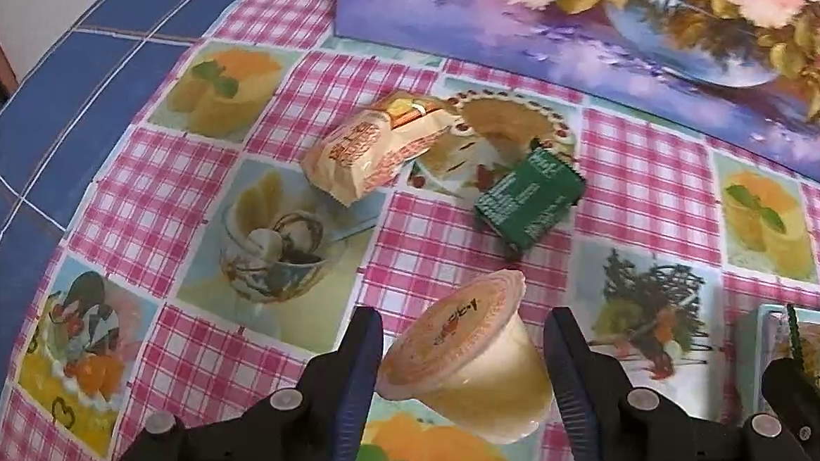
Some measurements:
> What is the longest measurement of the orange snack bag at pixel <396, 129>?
3.9 inches
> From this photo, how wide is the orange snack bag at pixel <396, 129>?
1.8 inches
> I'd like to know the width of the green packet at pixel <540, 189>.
1.8 inches
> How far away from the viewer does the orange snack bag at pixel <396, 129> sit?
11.0 inches
